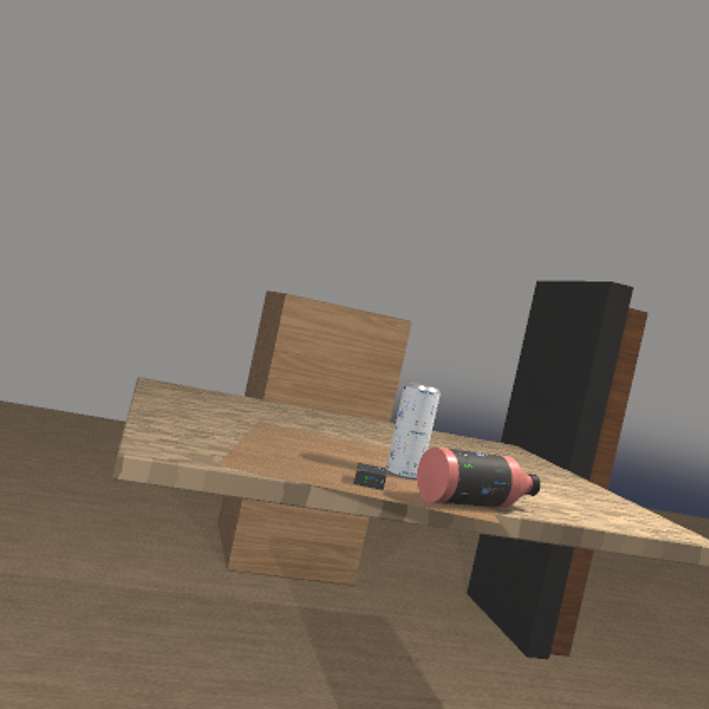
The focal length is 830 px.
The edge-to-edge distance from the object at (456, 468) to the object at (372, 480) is 0.04m.
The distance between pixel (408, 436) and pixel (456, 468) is 0.15m.
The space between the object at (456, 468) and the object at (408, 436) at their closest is 0.08m.
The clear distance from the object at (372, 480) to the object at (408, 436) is 0.06m.
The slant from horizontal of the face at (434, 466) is 90°.
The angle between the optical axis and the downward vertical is 87°.
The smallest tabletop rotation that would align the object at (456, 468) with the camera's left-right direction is 29°.
